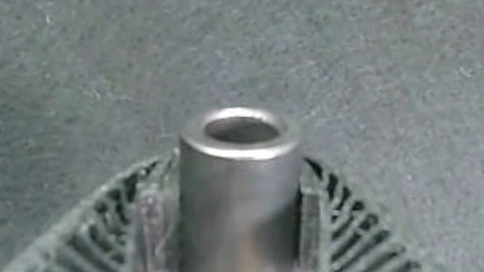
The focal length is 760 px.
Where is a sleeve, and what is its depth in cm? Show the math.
Location: (237, 254)
Endpoints: (177, 231), (297, 238)
Span in the image = sqrt((297 - 177)^2 + (238 - 231)^2) = 120 px
Actual span: about 1.9 cm
Depth = focal length * actual span / span in the image = 760 * 1.9 / 120 = 12.0 cm
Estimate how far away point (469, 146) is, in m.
0.20
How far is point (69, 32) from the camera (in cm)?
18.0
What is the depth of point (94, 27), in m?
0.18
